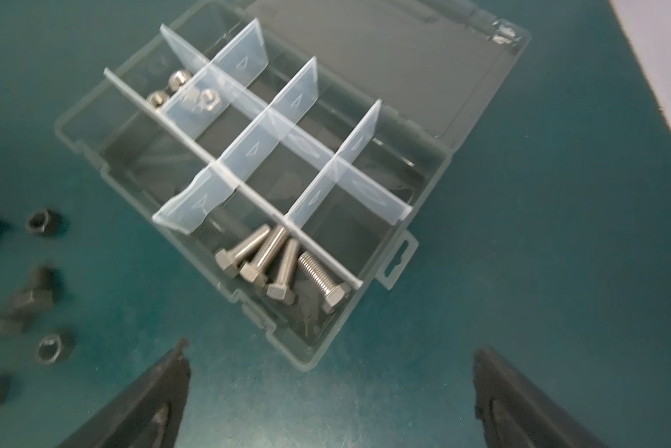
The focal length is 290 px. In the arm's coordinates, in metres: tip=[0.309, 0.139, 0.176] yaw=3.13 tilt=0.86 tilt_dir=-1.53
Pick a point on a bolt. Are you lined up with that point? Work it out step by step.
Bolt: pixel (332, 290)
Going straight down, the gripper lands at: (334, 341)
Gap right in the picture ~ 0.000 m
Gap up in the picture ~ 0.036 m
Picture right, in the arm's axes = (cos(yaw), sin(yaw)) = (cos(3.13), sin(3.13)) = (-1.000, 0.012)
Picture up, in the arm's axes = (-sin(yaw), cos(yaw)) = (-0.012, -1.000)
Move = gap right * picture right + gap up * picture up = 0.000 * (-1.000, 0.012) + 0.036 * (-0.012, -1.000) = (0.000, -0.036) m
New position = tip + move = (0.309, 0.139) + (0.000, -0.036) = (0.309, 0.103) m
Distance to move = sqrt(0.000**2 + (-0.036)**2) = 0.036 m
Lined up (within 0.02 m)? 0.036 >= 0.02, so no
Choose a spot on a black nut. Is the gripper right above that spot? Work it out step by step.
Black nut: pixel (44, 222)
Going straight down, the gripper lands at: (334, 341)
Gap right in the picture ~ -0.280 m
Gap up in the picture ~ 0.098 m
Picture right, in the arm's axes = (cos(yaw), sin(yaw)) = (cos(3.13), sin(3.13)) = (-1.000, 0.012)
Picture up, in the arm's axes = (-sin(yaw), cos(yaw)) = (-0.012, -1.000)
Move = gap right * picture right + gap up * picture up = -0.280 * (-1.000, 0.012) + 0.098 * (-0.012, -1.000) = (0.279, -0.101) m
New position = tip + move = (0.309, 0.139) + (0.279, -0.101) = (0.588, 0.038) m
Distance to move = sqrt(0.279**2 + (-0.101)**2) = 0.297 m
Lined up (within 0.02 m)? 0.297 >= 0.02, so no
